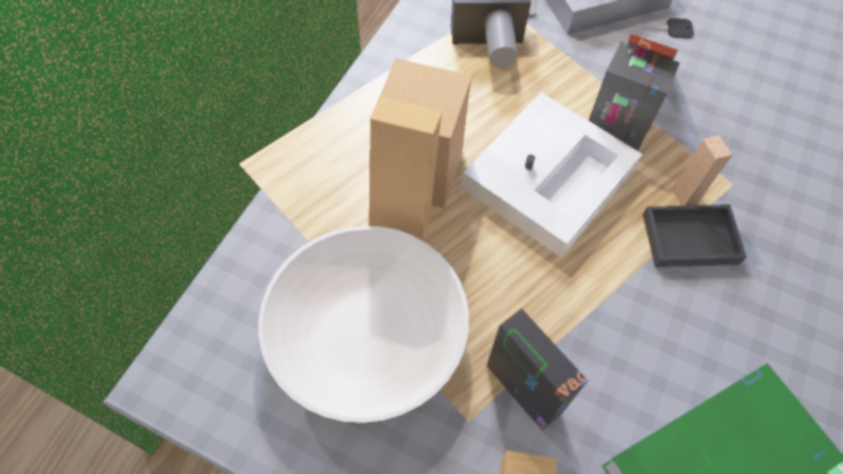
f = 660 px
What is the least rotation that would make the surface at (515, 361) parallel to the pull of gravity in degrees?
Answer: 0°
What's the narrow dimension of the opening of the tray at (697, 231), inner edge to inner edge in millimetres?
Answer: 45 mm
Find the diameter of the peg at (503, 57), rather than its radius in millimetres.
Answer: 27 mm
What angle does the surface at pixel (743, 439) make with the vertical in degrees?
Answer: 90°
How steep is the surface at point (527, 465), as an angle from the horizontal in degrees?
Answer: 0°
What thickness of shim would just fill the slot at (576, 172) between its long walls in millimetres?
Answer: 36 mm
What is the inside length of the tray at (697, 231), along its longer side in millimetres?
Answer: 66 mm
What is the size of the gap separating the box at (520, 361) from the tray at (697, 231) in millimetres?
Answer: 147 mm
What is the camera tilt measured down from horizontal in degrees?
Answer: 61°
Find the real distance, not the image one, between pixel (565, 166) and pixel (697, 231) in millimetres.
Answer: 125 mm
